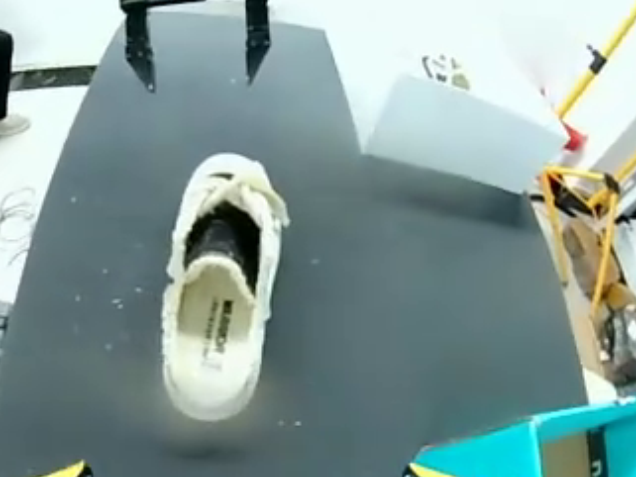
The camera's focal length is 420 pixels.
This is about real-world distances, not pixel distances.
Going straight from the point at [92, 408] to the point at [502, 256] covers 52.0 cm.
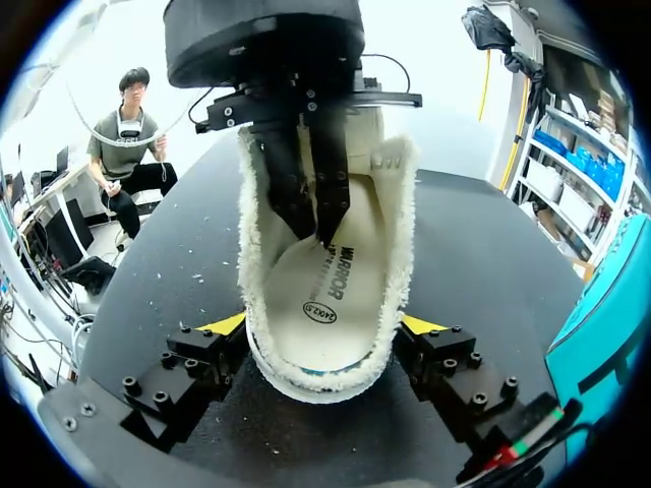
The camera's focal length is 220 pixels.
Going straight from the point at [445, 332] to the point at [238, 90] covers 15.5 cm.
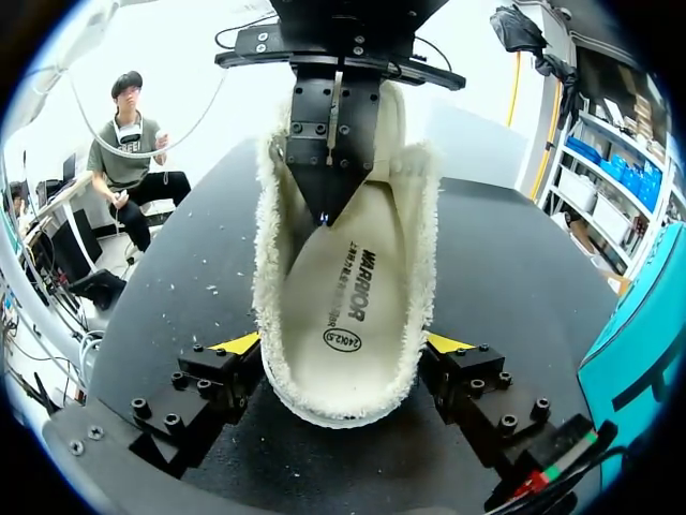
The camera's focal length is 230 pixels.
Going straight from the point at [446, 94] to the point at [423, 288] covers 175.0 cm.
